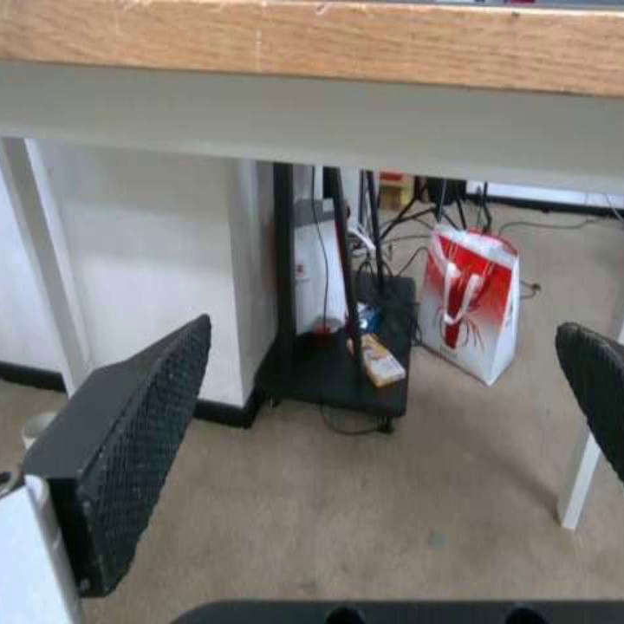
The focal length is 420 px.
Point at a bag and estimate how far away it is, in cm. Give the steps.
Location: (467, 317)
Opposite edges: (421, 298), (517, 314)
Span in pixels = √((517 − 421)² + (314 − 298)²) = 97 px
Physical span ≈ 30.7 cm
Distance = focal length × physical span ÷ span in pixels = 420 × 30.7 ÷ 97 = 132.9 cm
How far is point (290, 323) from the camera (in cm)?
115.5
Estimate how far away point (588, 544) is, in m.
0.94
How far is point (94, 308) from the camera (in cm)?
110.6
